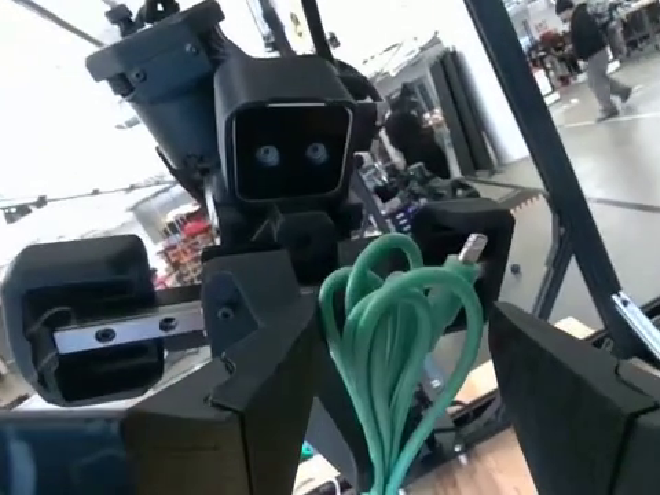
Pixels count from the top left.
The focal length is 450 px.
Depth reading at the surface at (22,62)? -> 417 cm.
In the actual world, the surface at (124,255) is how far from the surface at (22,62)? -> 506 cm.
Can you estimate how far the surface at (627,33) is from the surface at (154,107)? -> 629 cm.
How far does the surface at (472,156) lie from the point of view of this shot? -> 436 cm.
Depth of the surface at (268,149) from the viewer? -> 17 cm.
Along the viewing direction, how far away is the surface at (61,156)? -> 457 cm.
